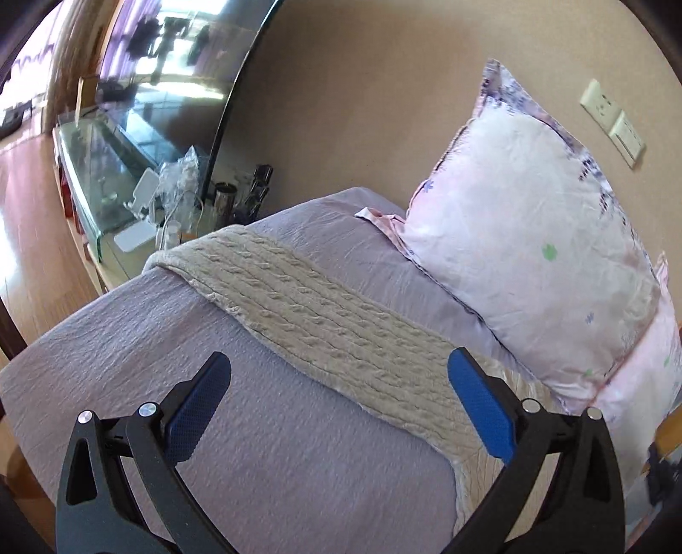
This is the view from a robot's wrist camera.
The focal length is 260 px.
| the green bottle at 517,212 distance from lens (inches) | green bottle not found |
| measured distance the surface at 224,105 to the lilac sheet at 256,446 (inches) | 22.3 |
